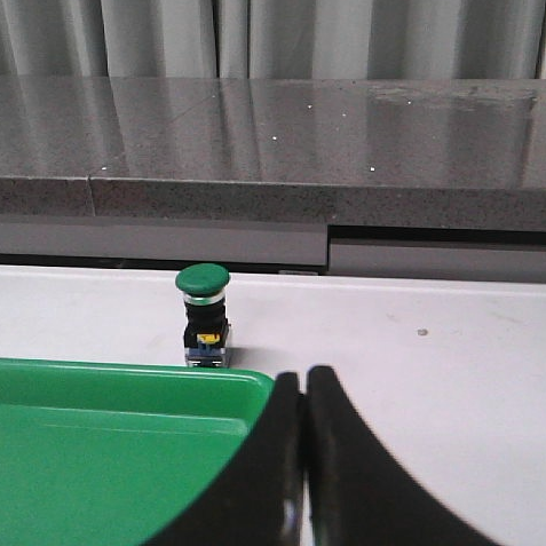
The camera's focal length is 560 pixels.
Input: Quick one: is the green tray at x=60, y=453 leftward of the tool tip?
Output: yes
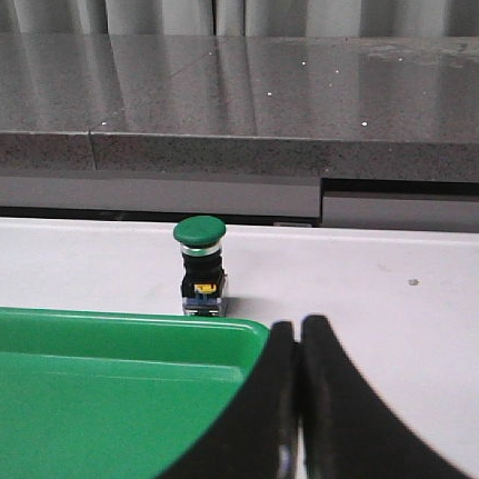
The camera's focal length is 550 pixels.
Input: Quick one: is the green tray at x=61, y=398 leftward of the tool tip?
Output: yes
